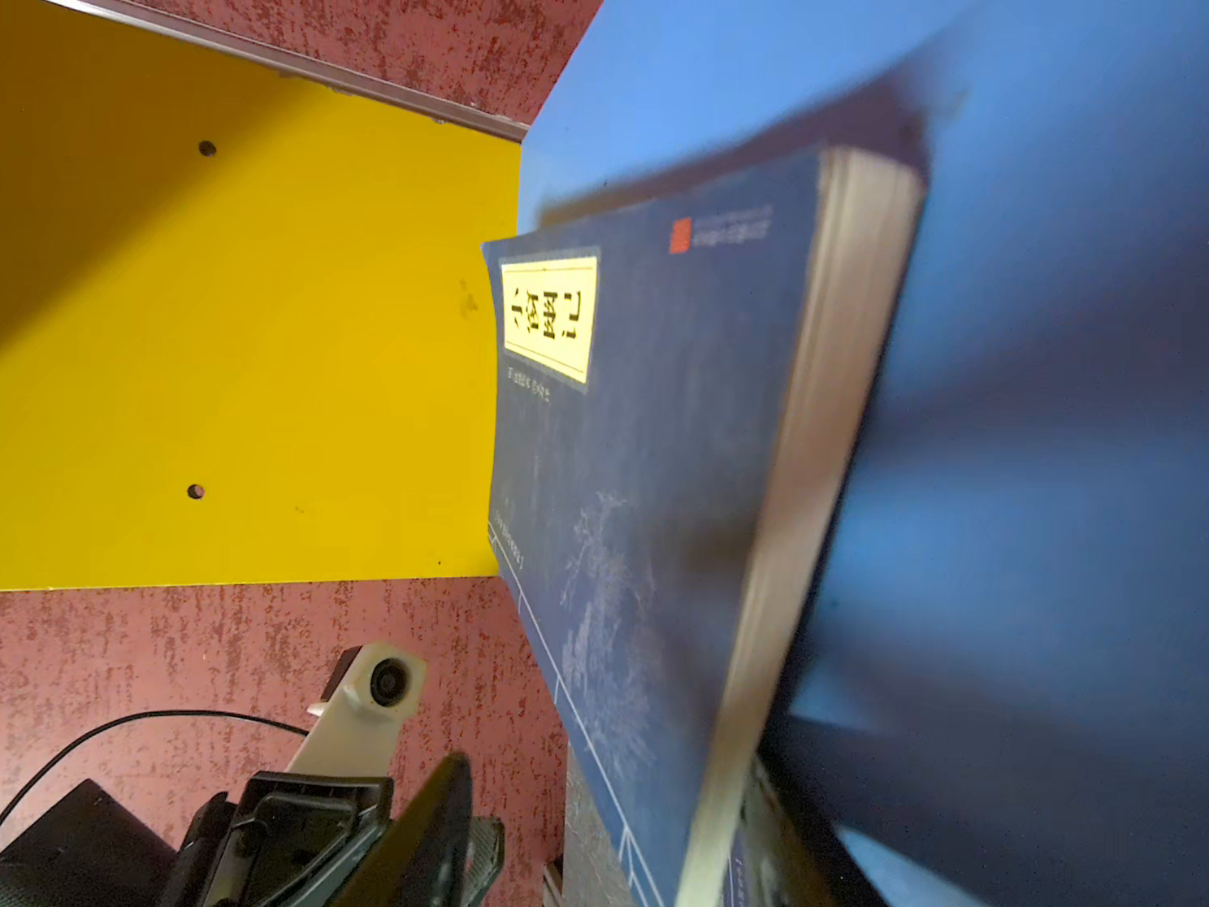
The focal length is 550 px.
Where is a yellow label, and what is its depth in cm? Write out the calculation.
Pixel: (547, 289)
Opposite edges: (549, 260), (554, 369)
Apparent size = √((554 − 549)² + (369 − 260)²) = 109 px
Real size ≈ 3.2 cm
Distance from the camera = focal length × real size ÷ apparent size = 550 × 3.2 ÷ 109 = 16.1 cm
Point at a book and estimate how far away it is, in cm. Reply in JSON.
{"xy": [693, 316], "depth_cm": 9.4}
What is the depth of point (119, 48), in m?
0.208
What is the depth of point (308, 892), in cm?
17.7
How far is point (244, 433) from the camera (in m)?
0.232
